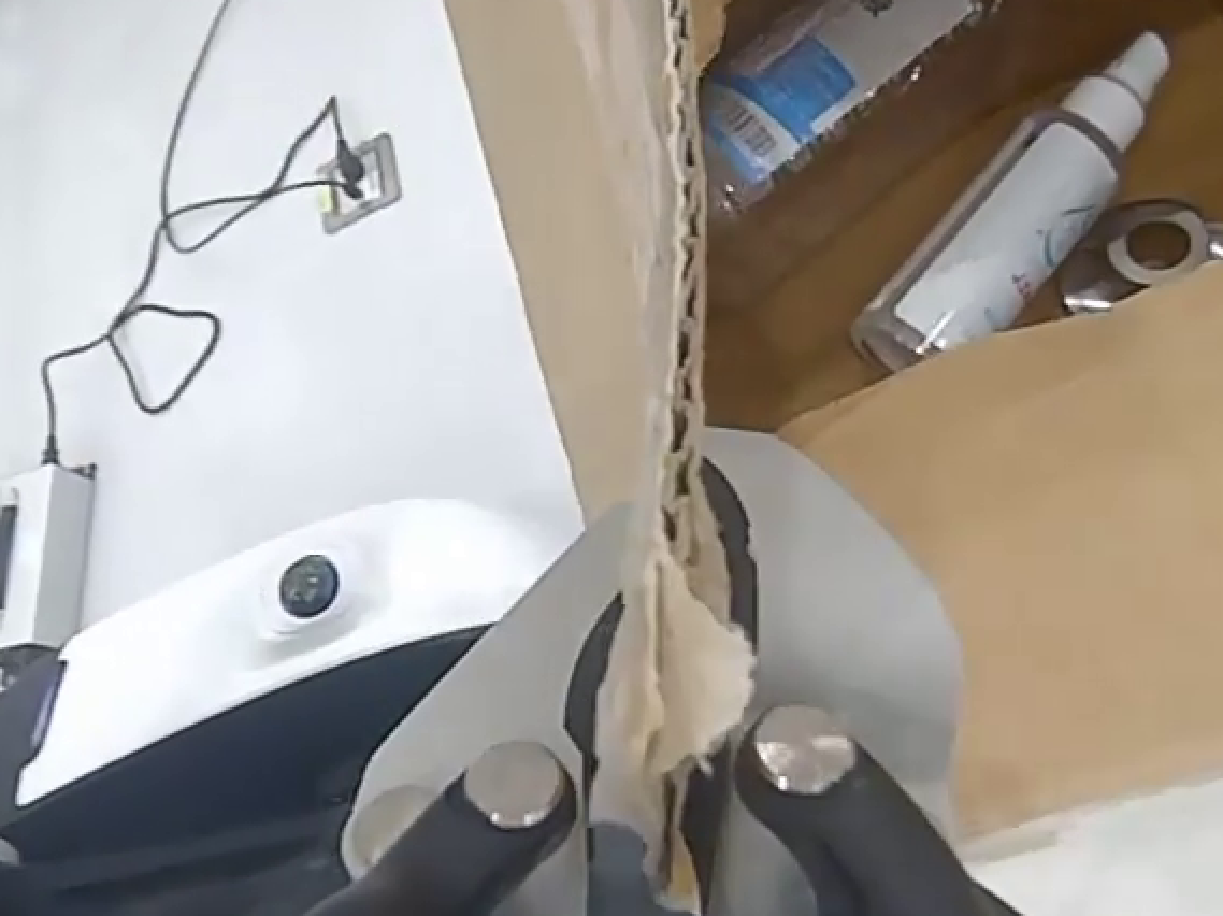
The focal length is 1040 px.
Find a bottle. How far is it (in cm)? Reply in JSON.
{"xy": [1047, 185], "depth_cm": 32.5}
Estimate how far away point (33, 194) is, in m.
1.587
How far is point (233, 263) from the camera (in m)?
1.378
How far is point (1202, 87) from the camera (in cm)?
34.5
